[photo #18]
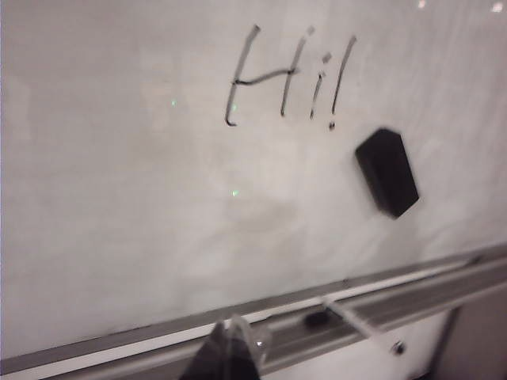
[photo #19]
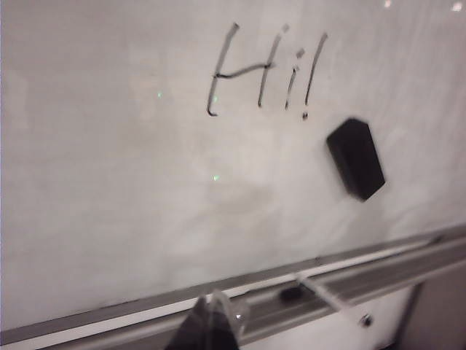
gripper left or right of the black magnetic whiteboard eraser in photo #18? left
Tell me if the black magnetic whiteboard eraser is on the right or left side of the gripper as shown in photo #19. right
